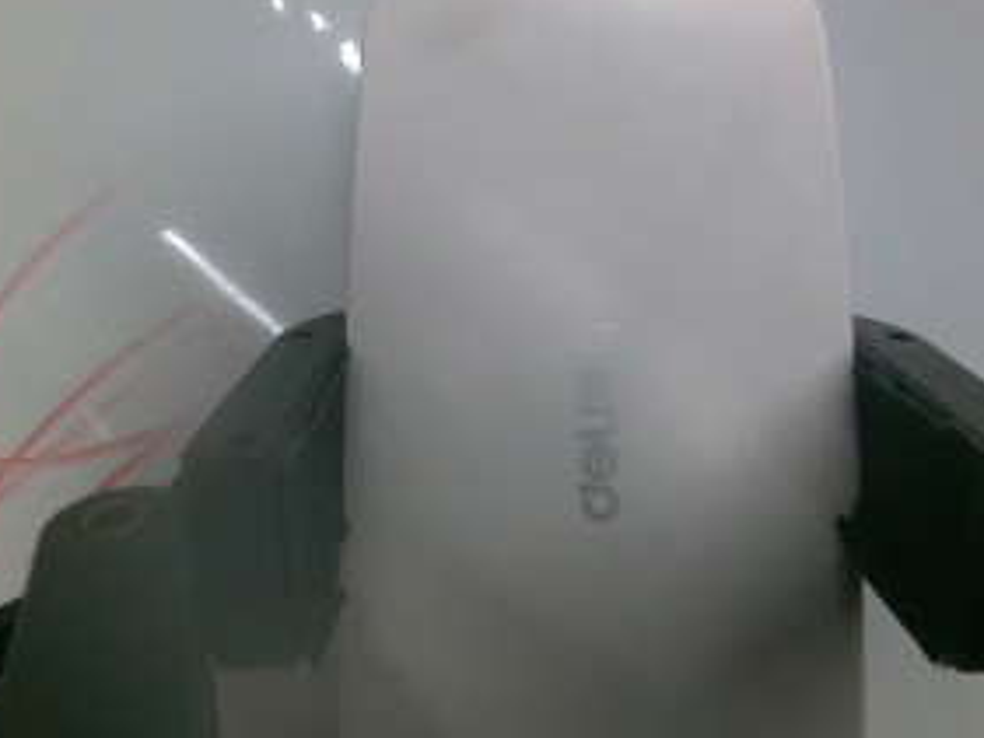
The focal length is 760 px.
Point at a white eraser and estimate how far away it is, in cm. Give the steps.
Position in the image: (600, 449)
Endpoints: (351, 339), (849, 339)
Apparent span = 849 - 351 = 498 px
Actual span: about 5.9 cm
Distance = focal length * actual span / apparent span = 760 * 5.9 / 498 = 9.0 cm
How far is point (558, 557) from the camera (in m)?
0.085
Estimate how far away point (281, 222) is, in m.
0.123
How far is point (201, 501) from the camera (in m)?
0.069
